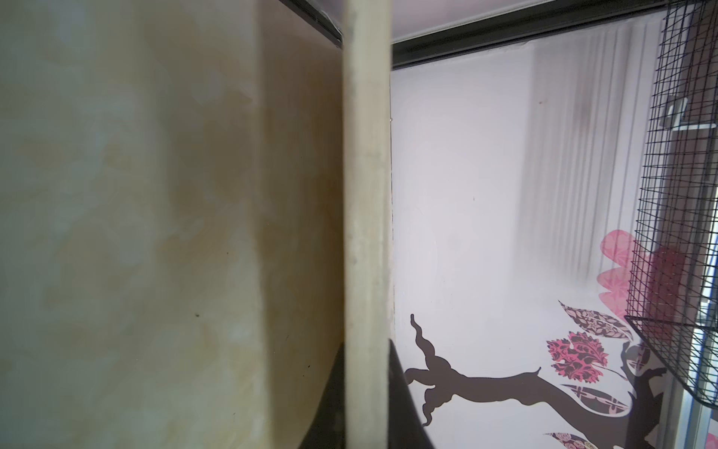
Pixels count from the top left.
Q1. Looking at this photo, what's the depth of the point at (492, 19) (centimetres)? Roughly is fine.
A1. 35 cm, roughly.

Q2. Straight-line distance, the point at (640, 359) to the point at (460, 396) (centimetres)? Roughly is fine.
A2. About 30 cm.

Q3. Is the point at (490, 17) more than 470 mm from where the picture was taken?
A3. No.

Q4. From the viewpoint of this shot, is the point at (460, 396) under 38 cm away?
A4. No.

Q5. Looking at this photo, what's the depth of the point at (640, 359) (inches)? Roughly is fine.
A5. Roughly 15 in from the viewpoint.

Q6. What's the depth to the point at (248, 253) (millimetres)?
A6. I'd say 180 mm.

